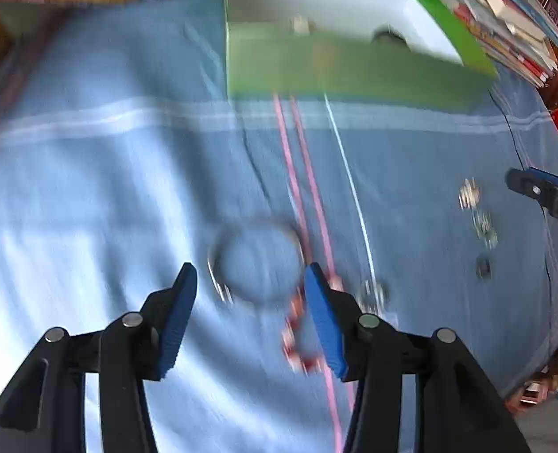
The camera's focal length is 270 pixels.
**Question:** Determine whether point (162, 150) is located at a distance greater than 40 cm from the camera.
**Answer:** No

**Question:** Please compare point (234, 366) and point (204, 33) and say which is nearer to the camera.
**Answer:** Point (234, 366)

**Question:** Give me the depth of point (257, 177). Measure in centimeters.
**Answer:** 19.4 cm

**Question:** Quick one: depth of point (222, 231) in centimeters?
**Answer:** 18.1 cm

